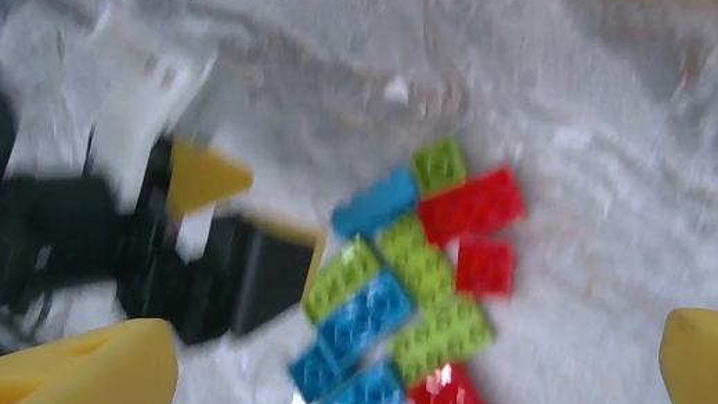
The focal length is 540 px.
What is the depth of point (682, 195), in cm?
31.7
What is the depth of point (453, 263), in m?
0.354
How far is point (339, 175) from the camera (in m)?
0.407
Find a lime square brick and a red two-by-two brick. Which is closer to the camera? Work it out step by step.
Lime square brick: at (341, 278), depth ≈ 37.3 cm
Red two-by-two brick: at (447, 403), depth ≈ 31.2 cm
Comparison: 31.2 < 37.3
Answer: red two-by-two brick
